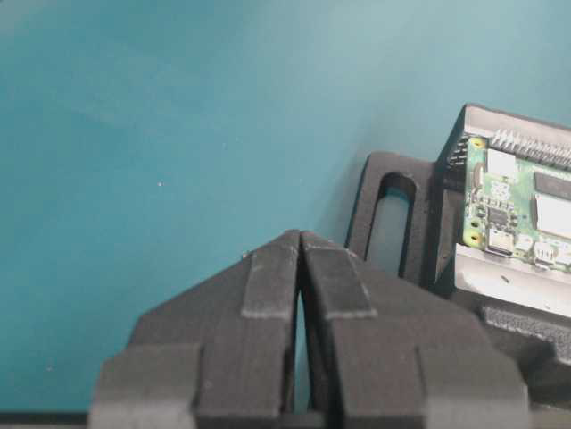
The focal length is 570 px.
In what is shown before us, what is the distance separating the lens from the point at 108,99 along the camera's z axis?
276mm

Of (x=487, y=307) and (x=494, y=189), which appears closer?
(x=487, y=307)

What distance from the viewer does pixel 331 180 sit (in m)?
0.261

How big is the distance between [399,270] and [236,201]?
0.246 feet

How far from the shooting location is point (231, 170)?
25.7 centimetres

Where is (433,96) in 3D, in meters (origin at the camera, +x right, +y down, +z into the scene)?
(0.086, -0.062, 0.307)

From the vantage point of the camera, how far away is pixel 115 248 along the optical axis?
0.739 feet

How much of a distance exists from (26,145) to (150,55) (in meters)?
0.084

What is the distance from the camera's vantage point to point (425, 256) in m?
0.233

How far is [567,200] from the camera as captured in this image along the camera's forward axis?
205mm

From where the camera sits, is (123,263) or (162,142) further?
(162,142)

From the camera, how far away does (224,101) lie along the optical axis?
0.935 feet

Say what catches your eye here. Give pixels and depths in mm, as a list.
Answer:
- fixed PCB [526,219]: 196 mm

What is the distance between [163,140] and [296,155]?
0.062 m

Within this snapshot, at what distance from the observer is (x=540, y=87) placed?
0.324 m

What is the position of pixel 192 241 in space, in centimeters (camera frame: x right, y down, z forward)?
(-3.4, 1.2, 23.1)

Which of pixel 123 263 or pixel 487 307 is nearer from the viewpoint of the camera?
pixel 487 307

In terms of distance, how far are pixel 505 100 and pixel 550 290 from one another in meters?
0.165
